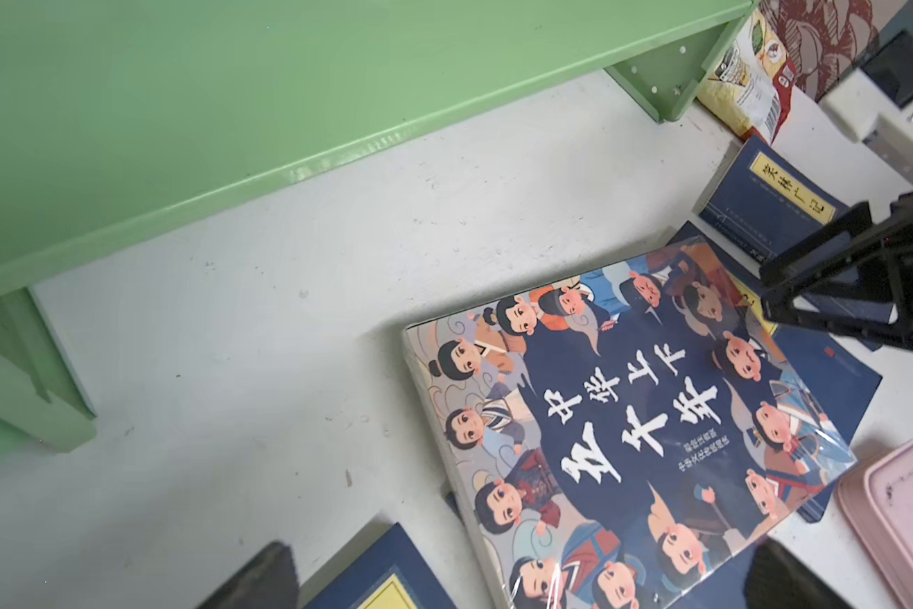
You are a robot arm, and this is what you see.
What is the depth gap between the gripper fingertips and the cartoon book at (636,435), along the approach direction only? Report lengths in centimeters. 14.0cm
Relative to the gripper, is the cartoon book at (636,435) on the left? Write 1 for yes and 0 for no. 0
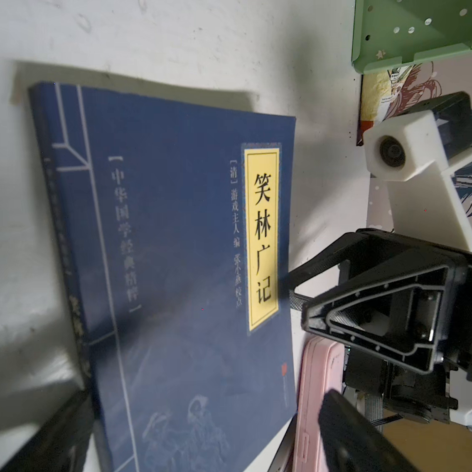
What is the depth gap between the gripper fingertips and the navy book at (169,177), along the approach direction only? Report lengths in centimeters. 4.2cm
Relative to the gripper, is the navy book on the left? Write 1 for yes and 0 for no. 1
